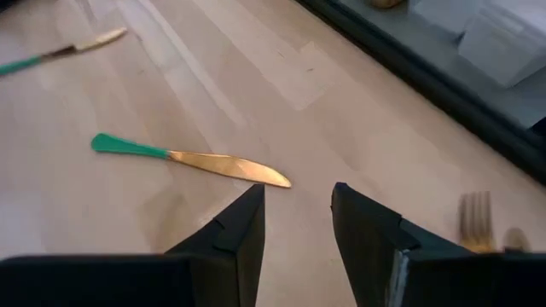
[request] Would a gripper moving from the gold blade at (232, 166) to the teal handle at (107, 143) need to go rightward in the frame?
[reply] no
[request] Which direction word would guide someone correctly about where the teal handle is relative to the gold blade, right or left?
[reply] left
